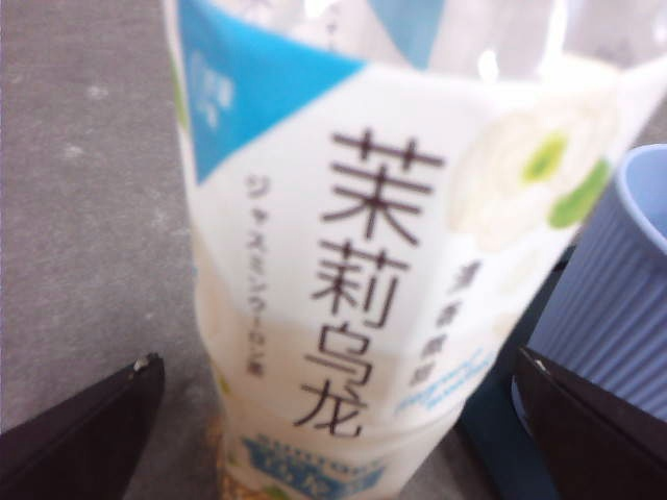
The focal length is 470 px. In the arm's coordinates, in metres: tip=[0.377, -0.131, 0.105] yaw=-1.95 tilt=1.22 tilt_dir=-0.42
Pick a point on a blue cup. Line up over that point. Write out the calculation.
Blue cup: pixel (625, 302)
Going straight down, the gripper lands: below the picture
Gap right in the picture ≈ 0.082 m
Gap up in the picture ≈ 0.021 m
Picture right, in the arm's axes = (cos(yaw), sin(yaw)) = (cos(-1.95), sin(-1.95)) = (-0.370, -0.929)
Picture up, in the arm's axes = (-sin(yaw), cos(yaw)) = (0.929, -0.370)
Move = gap right × picture right + gap up × picture up = 0.082 × (-0.370, -0.929) + 0.021 × (0.929, -0.370) = (-0.011, -0.084) m
Goal = tip + move = (0.377, -0.131) + (-0.011, -0.084) = (0.366, -0.215) m
Distance to move = √((-0.011)² + (-0.084)²) = 0.085 m
Lined up before the move (within 0.02 m)? 0.085 ≥ 0.02, so no
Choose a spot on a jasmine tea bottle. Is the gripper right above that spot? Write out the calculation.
Jasmine tea bottle: pixel (364, 259)
Going straight down, the gripper lands: below the picture
Gap right in the picture ≈ -0.004 m
Gap up in the picture ≈ -0.028 m, ignoring height (the point only appears above the landing spot because of the viewpoint)
Picture right, in the arm's axes = (cos(yaw), sin(yaw)) = (cos(-1.95), sin(-1.95)) = (-0.370, -0.929)
Picture up, in the arm's axes = (-sin(yaw), cos(yaw)) = (0.929, -0.370)
Move = gap right × picture right + gap up × picture up = -0.004 × (-0.370, -0.929) + (-0.028) × (0.929, -0.370) = (-0.025, 0.014) m
Goal = tip + move = (0.377, -0.131) + (-0.025, 0.014) = (0.352, -0.117) m
Distance to move = √((-0.025)² + 0.014²) = 0.029 m
Lined up (within 0.02 m)? 0.029 ≥ 0.02, so no
